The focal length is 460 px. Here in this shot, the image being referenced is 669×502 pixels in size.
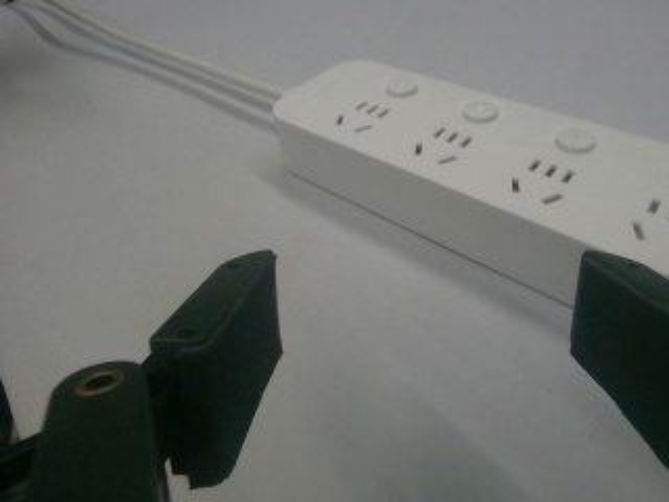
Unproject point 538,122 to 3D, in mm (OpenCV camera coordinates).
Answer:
(83, -52, 177)

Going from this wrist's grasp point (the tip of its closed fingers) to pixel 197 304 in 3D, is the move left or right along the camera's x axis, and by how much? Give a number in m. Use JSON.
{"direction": "left", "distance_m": 0.042}

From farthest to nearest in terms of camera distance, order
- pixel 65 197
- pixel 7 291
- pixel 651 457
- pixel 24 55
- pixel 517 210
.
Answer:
1. pixel 24 55
2. pixel 65 197
3. pixel 7 291
4. pixel 517 210
5. pixel 651 457

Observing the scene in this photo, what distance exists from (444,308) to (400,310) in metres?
0.016

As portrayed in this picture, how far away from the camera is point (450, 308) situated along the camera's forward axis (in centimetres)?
15.9

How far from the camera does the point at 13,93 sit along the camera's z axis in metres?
0.332

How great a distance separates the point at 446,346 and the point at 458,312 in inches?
0.57

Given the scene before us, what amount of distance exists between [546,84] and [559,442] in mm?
209

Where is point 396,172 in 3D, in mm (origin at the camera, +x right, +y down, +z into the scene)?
(24, -30, 172)

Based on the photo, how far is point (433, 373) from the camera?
143 mm

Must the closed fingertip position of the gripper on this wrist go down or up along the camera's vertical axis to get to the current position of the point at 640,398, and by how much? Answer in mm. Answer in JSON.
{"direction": "down", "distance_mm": 18}

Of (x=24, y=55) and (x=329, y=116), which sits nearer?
(x=329, y=116)

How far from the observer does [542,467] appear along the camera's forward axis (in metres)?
0.119

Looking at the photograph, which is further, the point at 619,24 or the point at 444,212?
the point at 619,24

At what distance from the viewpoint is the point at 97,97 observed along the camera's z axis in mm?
312

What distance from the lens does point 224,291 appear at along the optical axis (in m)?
0.082

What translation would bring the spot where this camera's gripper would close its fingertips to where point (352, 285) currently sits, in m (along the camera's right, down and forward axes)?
(-0.012, 0.005, 0.062)

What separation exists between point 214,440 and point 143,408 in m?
0.015

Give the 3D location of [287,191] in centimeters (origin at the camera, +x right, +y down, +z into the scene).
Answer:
(-2.2, -2.8, 21.8)

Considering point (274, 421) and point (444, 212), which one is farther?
point (444, 212)

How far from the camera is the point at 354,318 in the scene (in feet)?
0.533

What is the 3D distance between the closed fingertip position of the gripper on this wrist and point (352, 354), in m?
0.051

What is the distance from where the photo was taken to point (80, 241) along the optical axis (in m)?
0.213

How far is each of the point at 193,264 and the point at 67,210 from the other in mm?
84

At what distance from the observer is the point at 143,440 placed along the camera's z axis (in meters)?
0.054

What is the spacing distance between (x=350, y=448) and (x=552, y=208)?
0.099 metres

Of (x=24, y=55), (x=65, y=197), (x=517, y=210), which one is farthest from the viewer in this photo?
(x=24, y=55)
